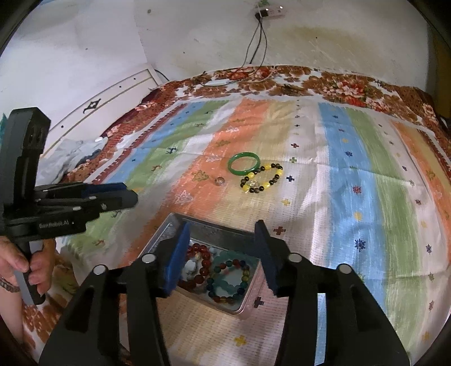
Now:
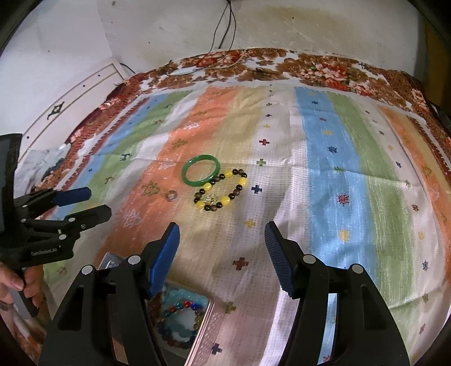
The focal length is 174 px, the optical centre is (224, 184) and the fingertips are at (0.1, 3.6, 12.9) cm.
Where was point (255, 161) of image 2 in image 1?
[288, 159]
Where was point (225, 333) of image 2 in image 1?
[267, 287]
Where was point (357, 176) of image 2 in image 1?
[367, 173]
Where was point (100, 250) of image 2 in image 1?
[149, 222]
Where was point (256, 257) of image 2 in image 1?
[291, 226]
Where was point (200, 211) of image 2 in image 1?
[246, 193]
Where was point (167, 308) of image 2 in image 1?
[218, 265]
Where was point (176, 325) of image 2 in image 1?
[223, 282]
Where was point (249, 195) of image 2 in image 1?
[285, 183]
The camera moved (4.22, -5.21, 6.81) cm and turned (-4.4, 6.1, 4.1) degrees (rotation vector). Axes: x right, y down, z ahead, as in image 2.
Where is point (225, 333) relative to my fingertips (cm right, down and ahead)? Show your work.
Match in image 1: (267, 287)
Lens distortion: too large to triangulate
Depth ~ 14.1 cm
Right of the camera ~ 0.1 cm
Down from the camera ~ 16.7 cm
From the fingertips = (right, down, depth) - fingertips = (0.1, 16.7, 14.1) - (0.1, 3.6, 12.9) = (0.0, 13.1, 1.2) cm
Would the fingertips close on that exact spot? no
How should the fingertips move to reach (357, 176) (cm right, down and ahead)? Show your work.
Match in image 1: (367, 173)
Lens distortion: too large to triangulate
Depth ~ 24.4 cm
Right of the camera ~ 23.7 cm
Down from the camera ~ -1.4 cm
From the fingertips = (right, down, depth) - fingertips = (23.7, -1.4, 24.4) - (0.1, 3.6, 12.9) = (23.6, -5.0, 11.5) cm
Would the fingertips close on that exact spot? no
